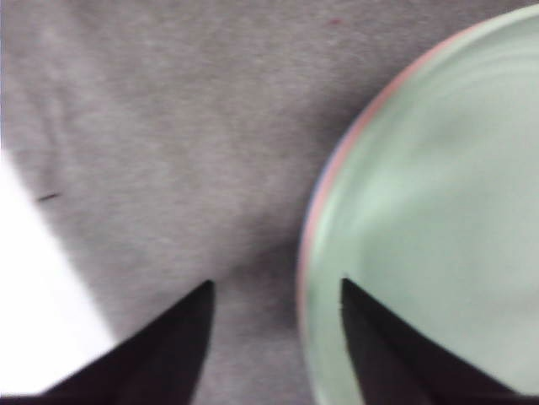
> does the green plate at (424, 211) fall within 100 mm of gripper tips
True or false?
true
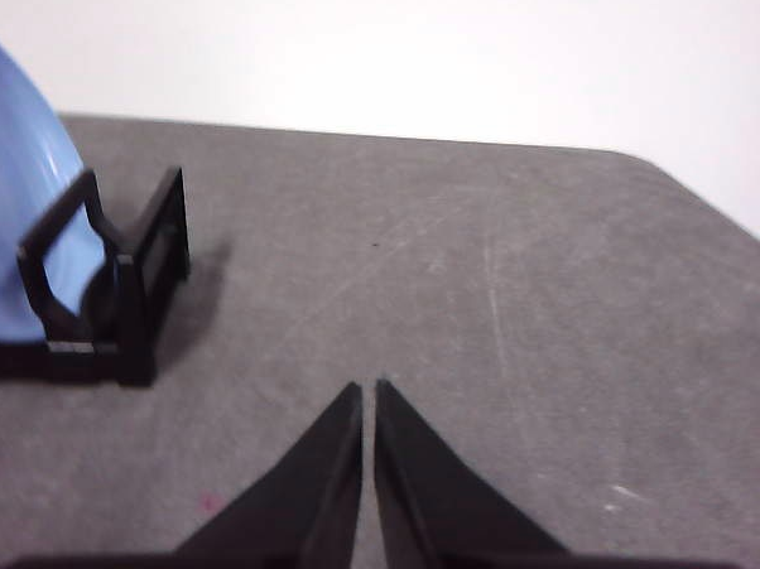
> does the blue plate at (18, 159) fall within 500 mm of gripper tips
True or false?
true
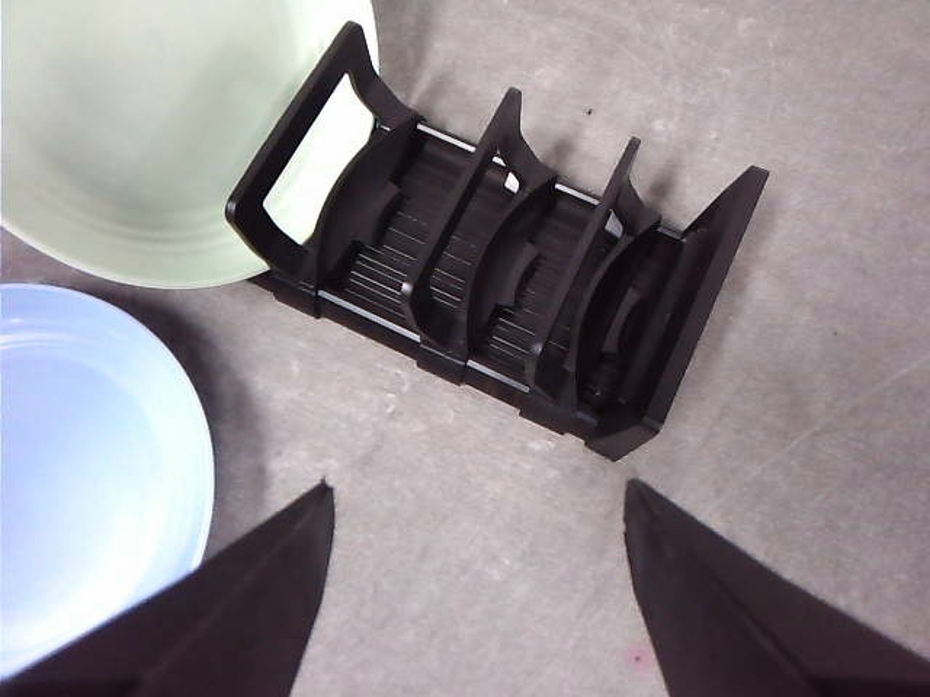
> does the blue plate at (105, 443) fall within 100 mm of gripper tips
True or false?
false
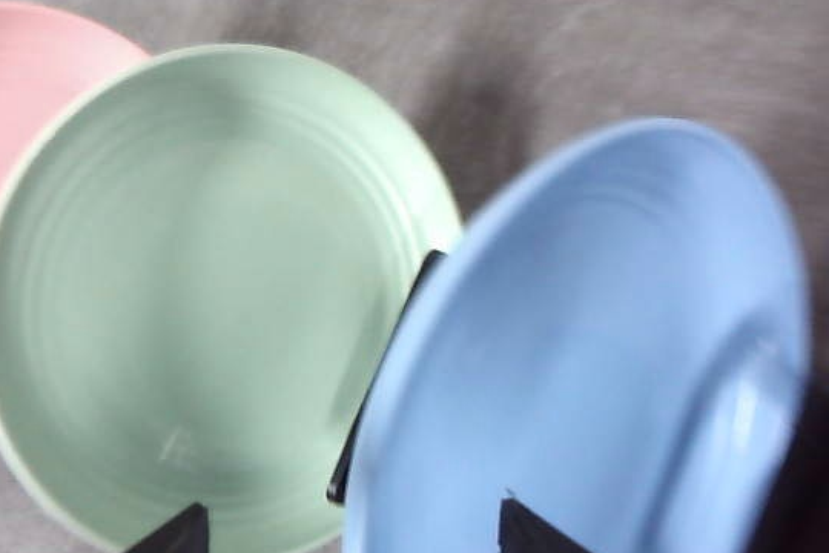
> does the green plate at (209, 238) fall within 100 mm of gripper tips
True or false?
false
